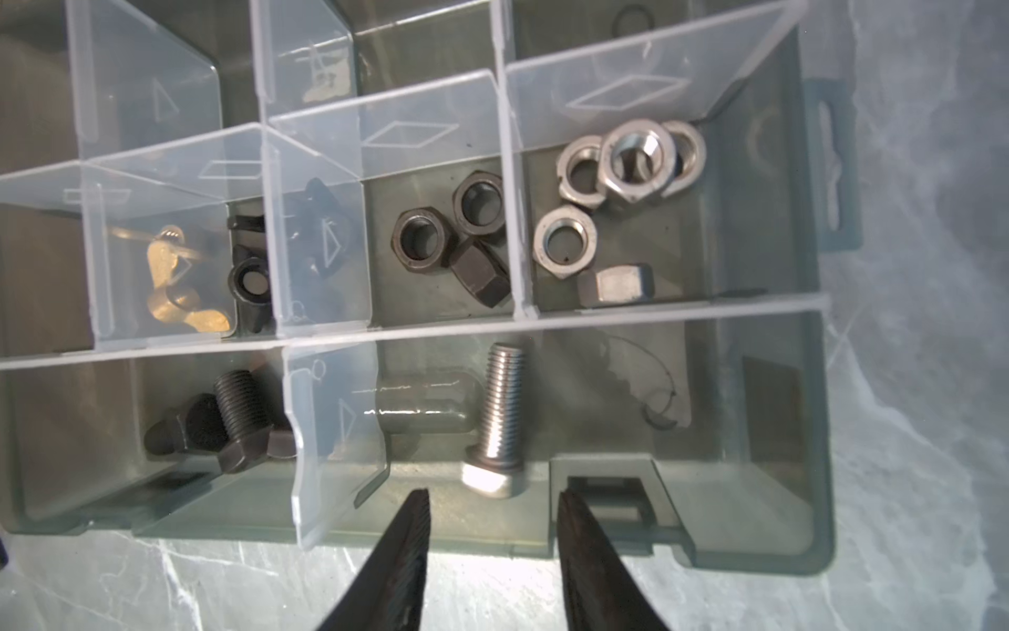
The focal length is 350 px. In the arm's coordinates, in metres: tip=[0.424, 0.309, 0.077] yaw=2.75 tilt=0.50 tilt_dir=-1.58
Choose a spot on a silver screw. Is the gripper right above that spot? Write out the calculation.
Silver screw: pixel (500, 404)
Spot straight below the gripper: (512, 444)
Error right in the picture ≈ -0.005 m
Error up in the picture ≈ 0.014 m
Picture right, in the arm's axes = (cos(yaw), sin(yaw)) = (cos(2.75), sin(2.75)) = (-0.924, 0.382)
Picture up, in the arm's axes = (-sin(yaw), cos(yaw)) = (-0.382, -0.924)
Move = error right · picture right + error up · picture up = -0.005 · (-0.924, 0.382) + 0.014 · (-0.382, -0.924) = (-0.001, -0.015) m
Target = tip + move = (0.424, 0.309) + (-0.001, -0.015) = (0.423, 0.294) m
Length of the move = √((-0.001)² + (-0.015)²) = 0.015 m
Lined up (within 0.02 m)? 0.015 < 0.02, so yes
